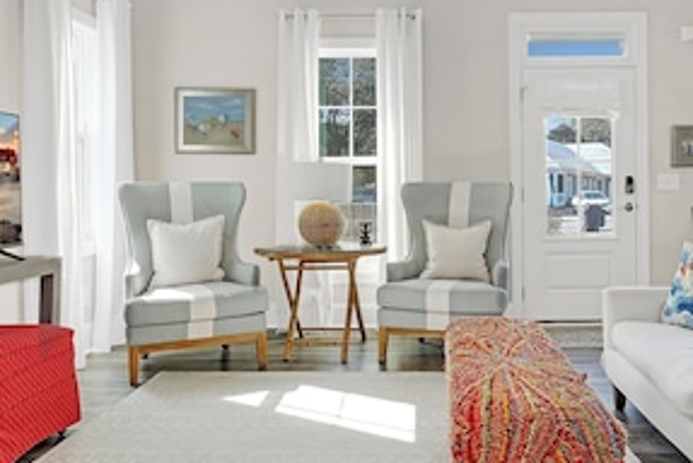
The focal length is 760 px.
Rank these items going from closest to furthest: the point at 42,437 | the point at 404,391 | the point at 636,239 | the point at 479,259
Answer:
the point at 42,437 < the point at 404,391 < the point at 479,259 < the point at 636,239

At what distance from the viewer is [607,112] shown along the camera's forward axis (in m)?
5.60

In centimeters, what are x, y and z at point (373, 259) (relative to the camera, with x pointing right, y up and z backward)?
(22, -20, -576)

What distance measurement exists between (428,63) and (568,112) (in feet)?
3.70

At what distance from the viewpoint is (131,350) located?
4290 mm

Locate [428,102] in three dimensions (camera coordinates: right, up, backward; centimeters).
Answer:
(63, 98, -565)

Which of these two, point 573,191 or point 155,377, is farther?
point 573,191

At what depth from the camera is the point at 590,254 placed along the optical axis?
18.6 ft

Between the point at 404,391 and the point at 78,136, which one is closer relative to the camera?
the point at 404,391

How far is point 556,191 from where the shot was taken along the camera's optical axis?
5679mm

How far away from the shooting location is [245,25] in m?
5.72

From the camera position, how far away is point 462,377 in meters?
2.27

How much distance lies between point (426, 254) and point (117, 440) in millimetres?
2326

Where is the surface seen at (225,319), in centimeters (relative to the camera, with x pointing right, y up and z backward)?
(-67, -49, -445)

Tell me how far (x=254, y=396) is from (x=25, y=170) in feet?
5.70

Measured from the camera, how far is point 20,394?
3072 mm

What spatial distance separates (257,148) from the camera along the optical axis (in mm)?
5770

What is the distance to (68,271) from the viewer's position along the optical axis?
4657mm

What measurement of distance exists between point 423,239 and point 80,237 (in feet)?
6.98

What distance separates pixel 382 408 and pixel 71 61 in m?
2.74

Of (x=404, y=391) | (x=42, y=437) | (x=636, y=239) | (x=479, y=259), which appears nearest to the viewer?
(x=42, y=437)

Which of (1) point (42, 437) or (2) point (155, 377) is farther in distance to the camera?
(2) point (155, 377)

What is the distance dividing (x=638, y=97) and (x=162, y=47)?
11.8 ft
